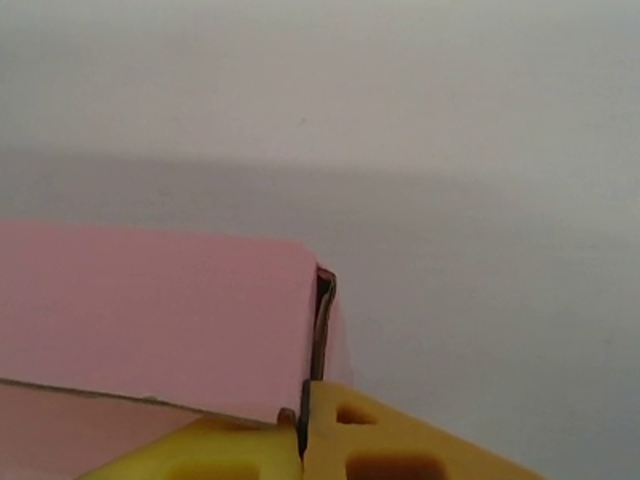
The image puts the box at pixel [42, 316] at a depth of 0.089 meters.
From where the picture was taken, pixel [439, 175] is about 0.219 meters away.
From pixel [588, 24] to the box at pixel [42, 316] it is 0.225 meters.
Of pixel [588, 24] and pixel [552, 477], the one nearer the lens is pixel [552, 477].
In this image, the depth of pixel [255, 23] is roughly 0.248 meters.
The distance from the camera to pixel [628, 444] is 0.185 meters.
